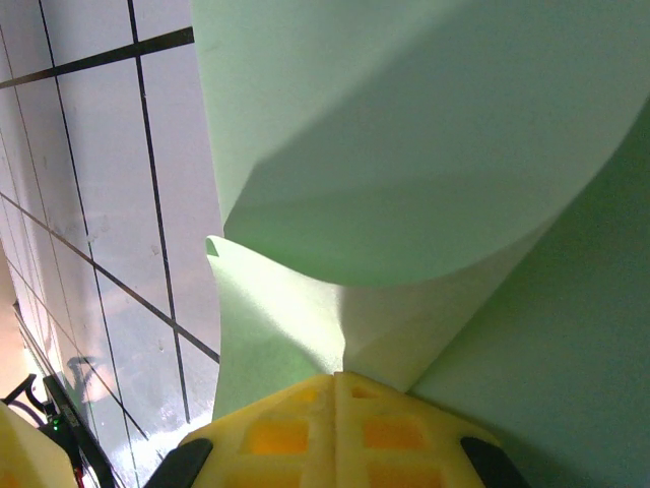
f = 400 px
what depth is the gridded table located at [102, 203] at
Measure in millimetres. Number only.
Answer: 190
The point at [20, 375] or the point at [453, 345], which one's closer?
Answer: point at [453, 345]
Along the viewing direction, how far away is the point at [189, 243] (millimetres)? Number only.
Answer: 134
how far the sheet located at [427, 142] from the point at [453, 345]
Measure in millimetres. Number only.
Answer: 35
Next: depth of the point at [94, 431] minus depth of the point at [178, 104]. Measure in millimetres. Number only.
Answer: 244
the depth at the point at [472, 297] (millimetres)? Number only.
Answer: 65
